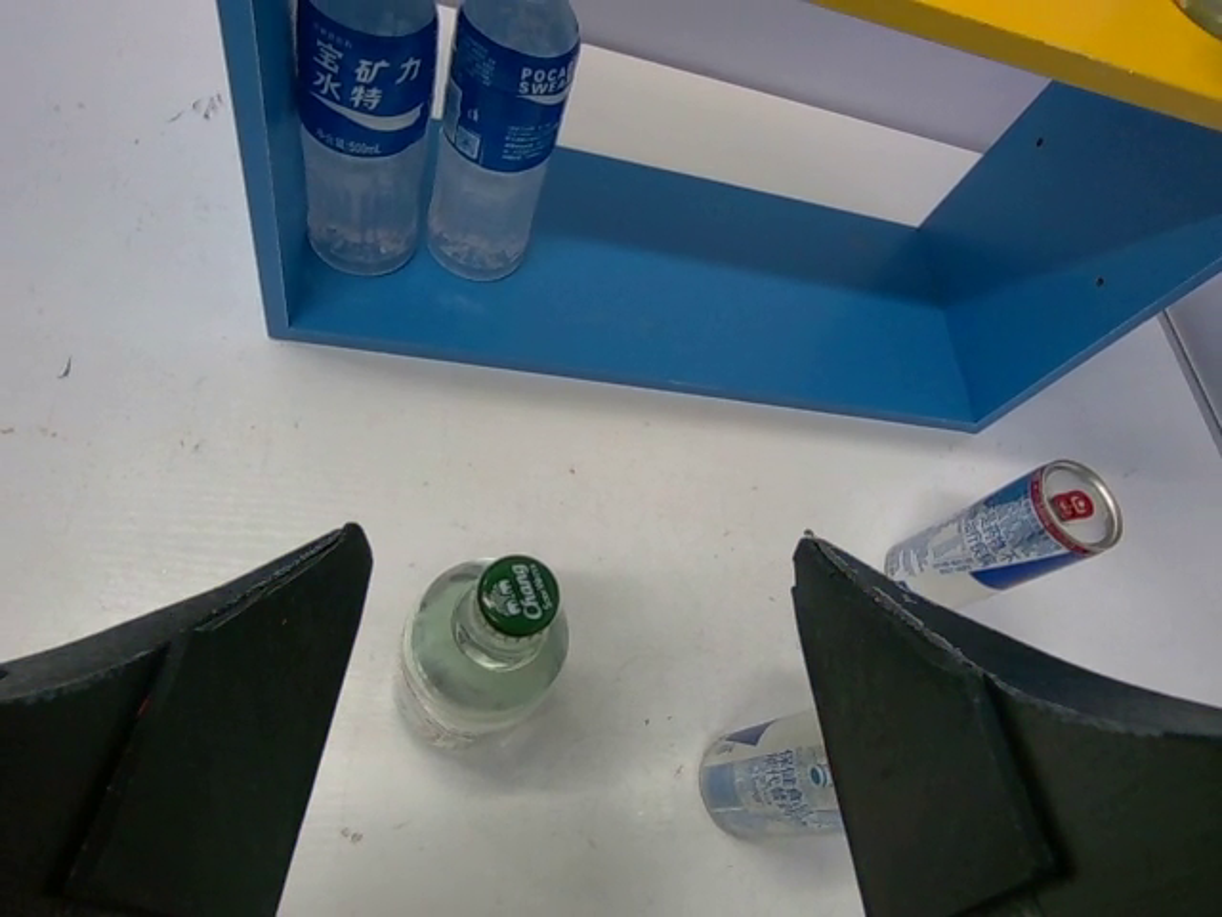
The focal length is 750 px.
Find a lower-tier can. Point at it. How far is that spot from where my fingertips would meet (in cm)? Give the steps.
Where the fingertips would meet: pixel (578, 552), depth: about 14.9 cm
Lower-tier can: pixel (1051, 520), depth: about 37.7 cm
Ahead = object depth - fingertip depth = 37.7 - 14.9 = 22.8 cm
Right of the fingertips: about 23.1 cm
Down from the fingertips: about 1.1 cm
Total distance = sqrt(ahead^2 + right^2 + down^2) = sqrt(22.8^2 + 23.1^2 + 1.1^2) = 32.5 cm
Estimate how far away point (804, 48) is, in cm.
66.4
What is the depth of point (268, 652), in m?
0.108
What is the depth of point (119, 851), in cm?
7.6
